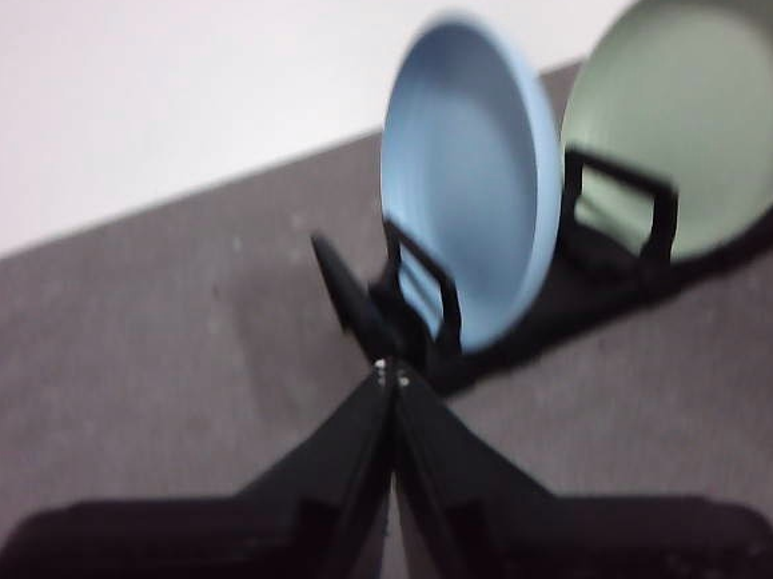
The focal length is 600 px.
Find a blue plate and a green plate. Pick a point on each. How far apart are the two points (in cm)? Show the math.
Blue plate: pixel (471, 179), depth ≈ 38.4 cm
Green plate: pixel (692, 91), depth ≈ 41.3 cm
Difference in the image plane ≈ 16.5 cm
Depth difference = 41.3 − 38.4 = 2.9 cm
Total distance = √(difference in the image plane² + depth difference²) = √(16.5² + 2.9²) = 16.8 cm
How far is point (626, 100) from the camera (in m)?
0.455
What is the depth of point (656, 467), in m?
0.293
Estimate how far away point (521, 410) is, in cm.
34.2
